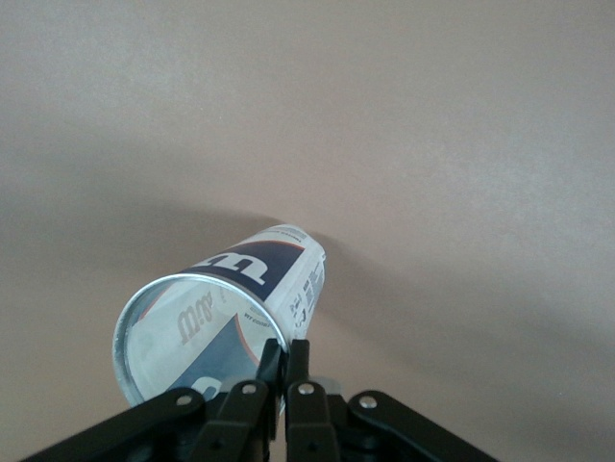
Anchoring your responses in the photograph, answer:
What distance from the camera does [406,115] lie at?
35.5cm

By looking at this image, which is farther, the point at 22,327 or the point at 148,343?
the point at 22,327

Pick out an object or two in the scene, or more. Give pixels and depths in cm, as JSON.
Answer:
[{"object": "tennis can", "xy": [239, 289], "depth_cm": 15.5}]

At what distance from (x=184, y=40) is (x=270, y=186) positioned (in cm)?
15.7

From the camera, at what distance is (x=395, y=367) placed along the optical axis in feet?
1.31

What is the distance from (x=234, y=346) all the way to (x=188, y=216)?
0.20 meters

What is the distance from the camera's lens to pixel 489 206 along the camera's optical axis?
368mm

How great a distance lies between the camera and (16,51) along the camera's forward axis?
355 mm

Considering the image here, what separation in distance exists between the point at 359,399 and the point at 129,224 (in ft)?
1.11

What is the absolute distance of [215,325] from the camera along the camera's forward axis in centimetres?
21.7

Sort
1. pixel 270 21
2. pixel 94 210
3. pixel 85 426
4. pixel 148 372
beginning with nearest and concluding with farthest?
pixel 148 372
pixel 270 21
pixel 94 210
pixel 85 426

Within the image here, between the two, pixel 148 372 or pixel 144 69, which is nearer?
pixel 148 372

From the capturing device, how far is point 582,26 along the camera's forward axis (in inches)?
13.27

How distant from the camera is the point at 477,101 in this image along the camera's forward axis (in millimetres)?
351

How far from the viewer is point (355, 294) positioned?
387 mm

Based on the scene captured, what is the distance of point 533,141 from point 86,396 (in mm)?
543

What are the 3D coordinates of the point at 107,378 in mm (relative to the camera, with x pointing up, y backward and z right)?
(-159, -410, -226)

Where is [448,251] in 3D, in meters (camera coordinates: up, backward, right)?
(-0.017, -0.377, 0.139)
